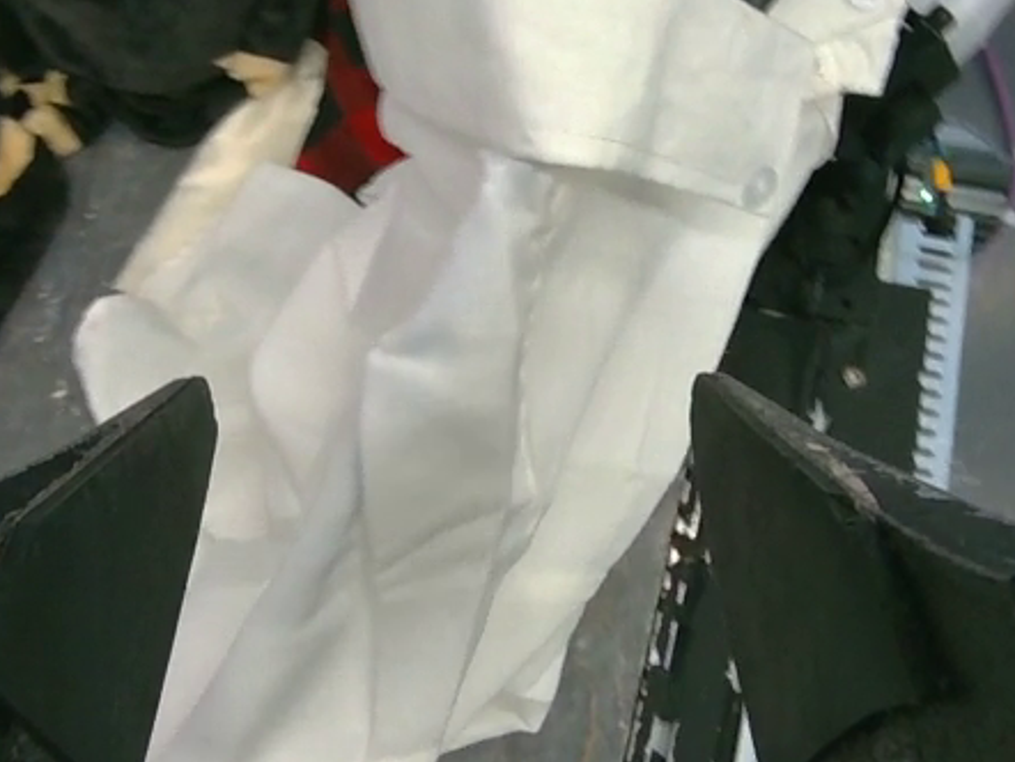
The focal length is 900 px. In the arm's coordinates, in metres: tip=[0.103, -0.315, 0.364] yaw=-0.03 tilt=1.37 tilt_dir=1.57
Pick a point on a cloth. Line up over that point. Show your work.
Cloth: at (451, 363)
Going straight down, the gripper lands at: (557, 624)
Gap right in the picture ≈ -0.003 m
Gap up in the picture ≈ 0.013 m
Picture right, in the arm's axes = (cos(yaw), sin(yaw)) = (cos(-0.03), sin(-0.03)) = (1.000, -0.030)
Picture up, in the arm's axes = (-sin(yaw), cos(yaw)) = (0.030, 1.000)
Move = gap right × picture right + gap up × picture up = -0.003 × (1.000, -0.030) + 0.013 × (0.030, 1.000) = (-0.003, 0.013) m
Target = tip + move = (0.103, -0.315) + (-0.003, 0.013) = (0.100, -0.302) m
Distance to move = √((-0.003)² + 0.013²) = 0.013 m
Lined up before moving (within 0.02 m)? 0.013 < 0.02, so yes
